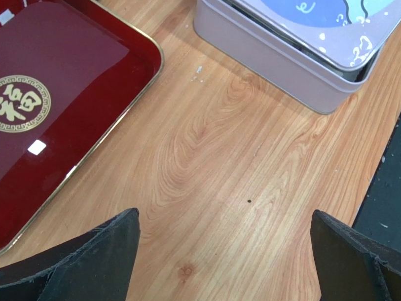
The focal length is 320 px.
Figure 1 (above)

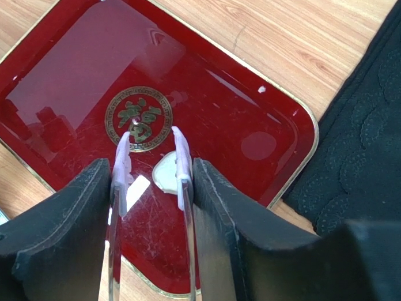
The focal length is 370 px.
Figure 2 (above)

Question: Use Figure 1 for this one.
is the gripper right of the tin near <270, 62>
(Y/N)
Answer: N

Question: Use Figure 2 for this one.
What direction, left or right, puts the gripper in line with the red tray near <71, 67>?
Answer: Left

